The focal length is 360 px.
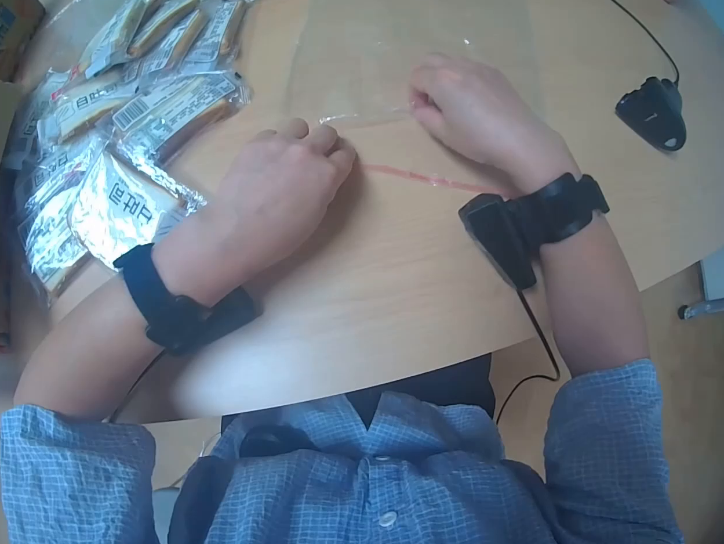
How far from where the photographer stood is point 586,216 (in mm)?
198

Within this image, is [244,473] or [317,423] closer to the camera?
[244,473]

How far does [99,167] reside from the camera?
23.7cm

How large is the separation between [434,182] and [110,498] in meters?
0.312

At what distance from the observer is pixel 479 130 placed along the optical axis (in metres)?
0.212

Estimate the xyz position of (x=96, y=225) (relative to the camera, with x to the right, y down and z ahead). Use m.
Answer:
(-0.226, -0.041, 0.243)

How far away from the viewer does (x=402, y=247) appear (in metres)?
0.268

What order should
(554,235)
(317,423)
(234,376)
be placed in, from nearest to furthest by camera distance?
1. (554,235)
2. (234,376)
3. (317,423)

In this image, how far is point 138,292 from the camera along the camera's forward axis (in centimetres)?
17.0

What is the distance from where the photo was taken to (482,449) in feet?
1.112

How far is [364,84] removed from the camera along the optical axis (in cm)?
29.2

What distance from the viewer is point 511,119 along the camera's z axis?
201mm

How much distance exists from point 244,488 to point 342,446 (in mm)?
125

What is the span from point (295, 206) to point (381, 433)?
22.7cm

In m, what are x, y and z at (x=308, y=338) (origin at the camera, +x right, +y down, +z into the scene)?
(-0.039, 0.049, 0.259)

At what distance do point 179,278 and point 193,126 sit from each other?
17.2 cm

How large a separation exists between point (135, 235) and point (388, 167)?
216mm

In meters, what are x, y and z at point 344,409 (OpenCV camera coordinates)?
(-0.015, 0.138, 0.341)

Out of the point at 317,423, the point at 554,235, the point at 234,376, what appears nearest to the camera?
the point at 554,235

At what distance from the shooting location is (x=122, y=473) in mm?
146

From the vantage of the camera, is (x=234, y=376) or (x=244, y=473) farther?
(x=234, y=376)

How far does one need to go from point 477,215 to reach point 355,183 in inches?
4.04
